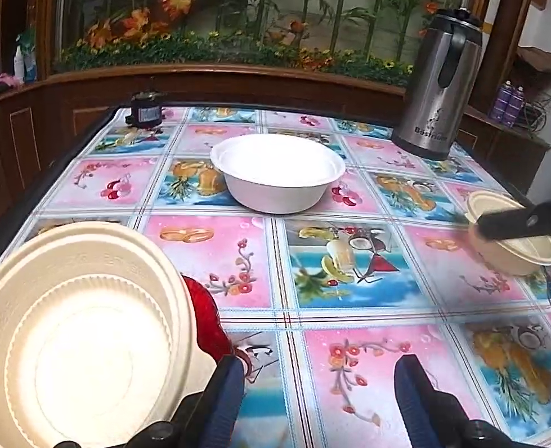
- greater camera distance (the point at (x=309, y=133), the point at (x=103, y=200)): point at (x=309, y=133)
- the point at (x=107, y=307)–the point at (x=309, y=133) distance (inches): 20.1
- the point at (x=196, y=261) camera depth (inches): 12.2
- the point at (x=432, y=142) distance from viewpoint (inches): 24.0
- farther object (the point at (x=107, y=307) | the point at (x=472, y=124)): point at (x=472, y=124)
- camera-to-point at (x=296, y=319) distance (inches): 10.5
